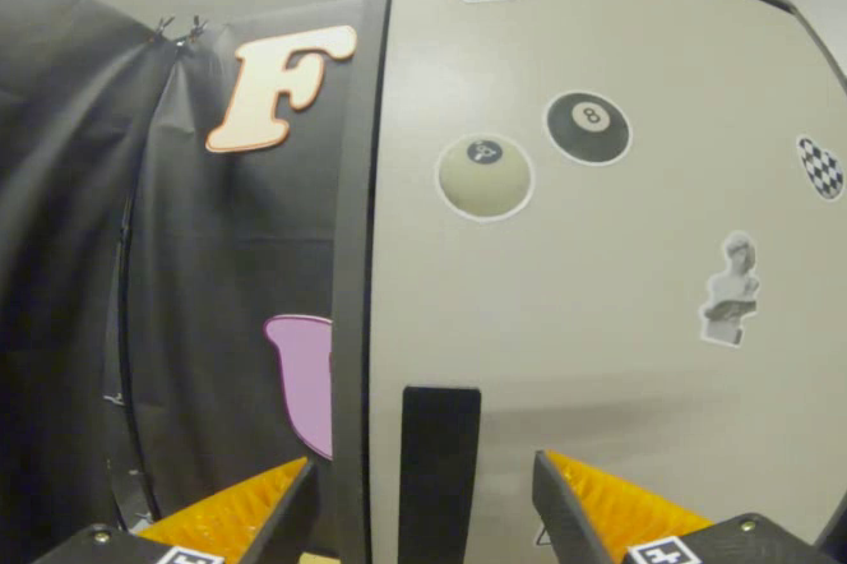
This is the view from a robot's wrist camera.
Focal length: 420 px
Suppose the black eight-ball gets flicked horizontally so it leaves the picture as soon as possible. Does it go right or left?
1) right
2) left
1
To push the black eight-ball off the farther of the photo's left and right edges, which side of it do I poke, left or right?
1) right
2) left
1
